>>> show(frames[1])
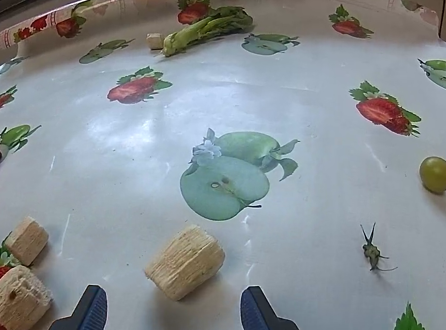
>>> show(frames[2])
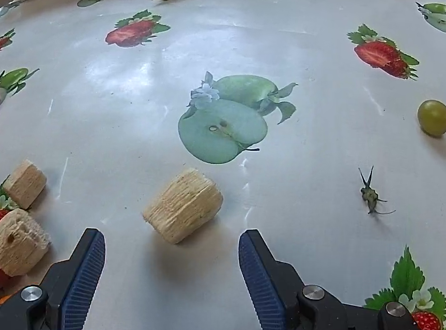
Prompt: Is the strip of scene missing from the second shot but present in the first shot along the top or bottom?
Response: Top

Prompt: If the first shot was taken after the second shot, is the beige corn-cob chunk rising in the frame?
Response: No

